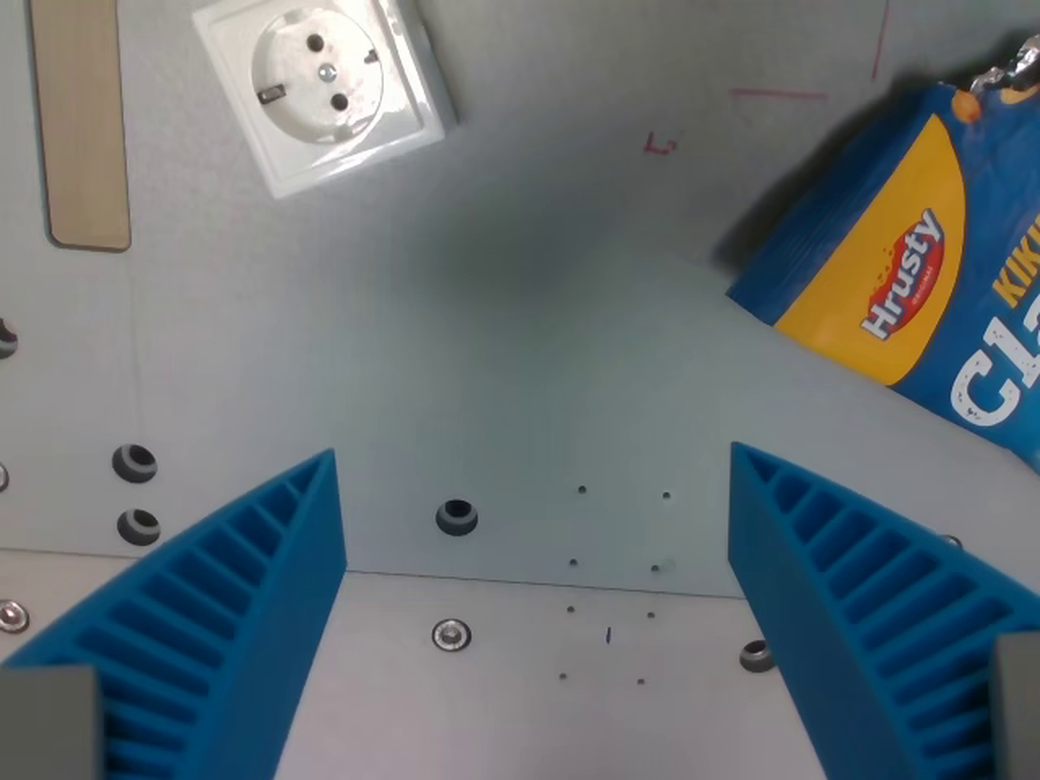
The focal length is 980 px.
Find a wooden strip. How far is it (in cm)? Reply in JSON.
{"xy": [83, 122], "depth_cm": 36.4}
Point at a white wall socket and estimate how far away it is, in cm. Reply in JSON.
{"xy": [325, 83], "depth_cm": 33.5}
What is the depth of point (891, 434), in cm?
42.3
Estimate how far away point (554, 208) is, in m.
0.380
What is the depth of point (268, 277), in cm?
39.1
